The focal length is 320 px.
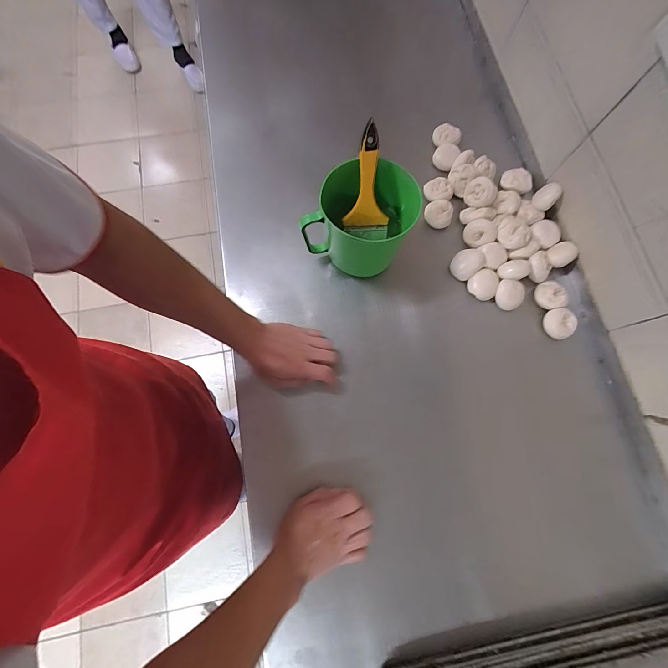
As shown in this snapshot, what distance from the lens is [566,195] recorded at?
572 millimetres

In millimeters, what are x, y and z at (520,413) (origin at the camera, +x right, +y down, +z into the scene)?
(359, 152, 618)

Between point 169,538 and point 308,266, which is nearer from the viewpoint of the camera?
point 169,538

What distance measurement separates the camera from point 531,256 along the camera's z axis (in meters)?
0.56

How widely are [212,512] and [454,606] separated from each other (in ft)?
1.30

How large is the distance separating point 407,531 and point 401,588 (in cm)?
7.5

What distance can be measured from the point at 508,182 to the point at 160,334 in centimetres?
137.9

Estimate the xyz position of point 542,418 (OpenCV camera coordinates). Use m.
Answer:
(0.388, 0.159, 0.600)

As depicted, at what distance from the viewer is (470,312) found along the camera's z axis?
1.873 feet

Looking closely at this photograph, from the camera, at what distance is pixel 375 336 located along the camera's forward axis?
1.832ft

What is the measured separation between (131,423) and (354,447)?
0.30 m

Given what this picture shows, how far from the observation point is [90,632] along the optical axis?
1.11m

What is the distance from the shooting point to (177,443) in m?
0.47

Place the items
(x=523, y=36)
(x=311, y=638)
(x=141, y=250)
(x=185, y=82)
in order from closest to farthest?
(x=141, y=250) → (x=311, y=638) → (x=523, y=36) → (x=185, y=82)

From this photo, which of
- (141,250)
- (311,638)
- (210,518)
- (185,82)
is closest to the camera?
(141,250)

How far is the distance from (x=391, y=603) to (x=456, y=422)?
276 mm

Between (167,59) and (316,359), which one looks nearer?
(316,359)

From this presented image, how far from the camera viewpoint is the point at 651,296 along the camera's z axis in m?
0.46

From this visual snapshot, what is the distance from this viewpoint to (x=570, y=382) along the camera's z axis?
22.16 inches

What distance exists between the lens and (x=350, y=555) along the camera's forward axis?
1.411 ft

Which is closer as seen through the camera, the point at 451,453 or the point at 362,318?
the point at 451,453

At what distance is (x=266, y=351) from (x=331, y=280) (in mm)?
181

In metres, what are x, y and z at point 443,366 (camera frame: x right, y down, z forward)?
(0.190, 0.057, 0.559)
